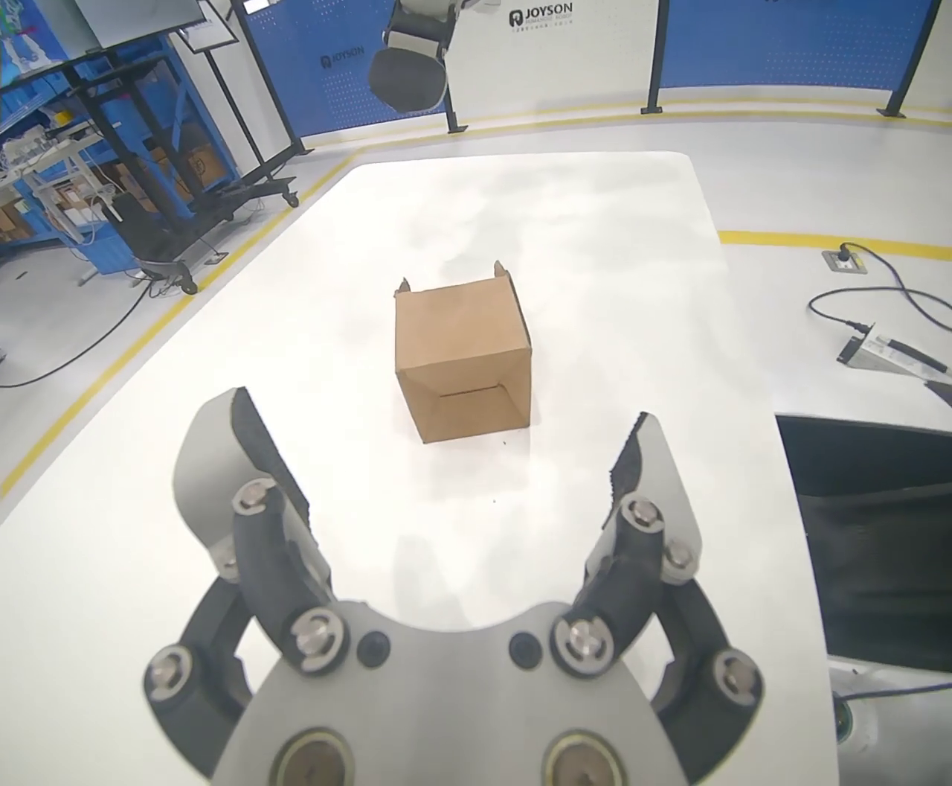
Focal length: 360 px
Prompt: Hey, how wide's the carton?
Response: Close to 3.1 inches.

